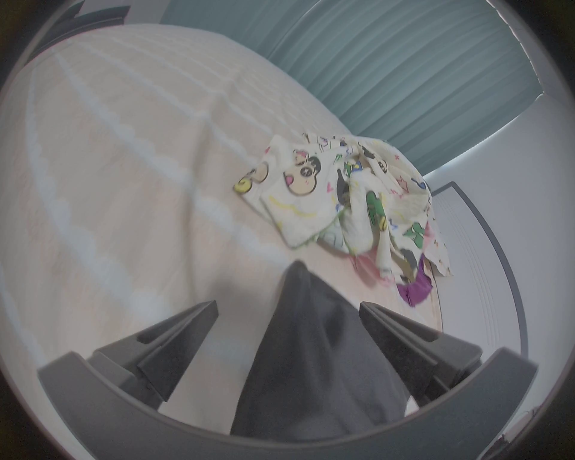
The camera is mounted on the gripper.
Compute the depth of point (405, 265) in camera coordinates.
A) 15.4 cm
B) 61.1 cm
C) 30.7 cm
A) 15.4 cm
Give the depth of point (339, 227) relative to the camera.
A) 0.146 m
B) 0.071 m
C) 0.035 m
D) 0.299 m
A) 0.146 m
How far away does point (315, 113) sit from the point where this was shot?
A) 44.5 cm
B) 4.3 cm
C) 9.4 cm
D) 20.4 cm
A) 44.5 cm
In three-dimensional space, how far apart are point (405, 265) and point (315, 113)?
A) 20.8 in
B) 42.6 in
A) 20.8 in
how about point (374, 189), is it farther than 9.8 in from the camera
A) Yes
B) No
B) No
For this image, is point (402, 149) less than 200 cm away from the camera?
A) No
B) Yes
B) Yes
